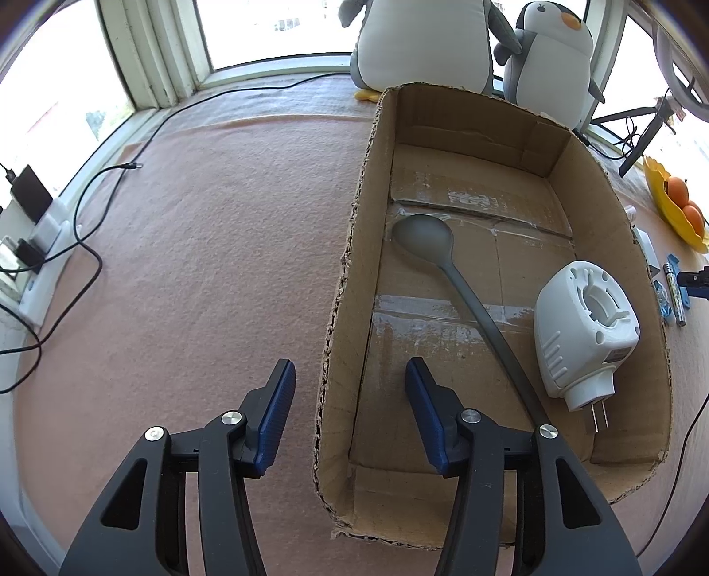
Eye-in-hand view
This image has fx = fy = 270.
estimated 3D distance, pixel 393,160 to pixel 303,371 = 16.9 centimeters
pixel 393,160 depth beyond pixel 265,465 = 12.9 centimeters
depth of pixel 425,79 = 22.7 centimeters
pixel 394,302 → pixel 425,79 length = 26.5 centimeters
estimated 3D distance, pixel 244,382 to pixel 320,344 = 4.6 centimeters
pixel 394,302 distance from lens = 14.6 centimeters
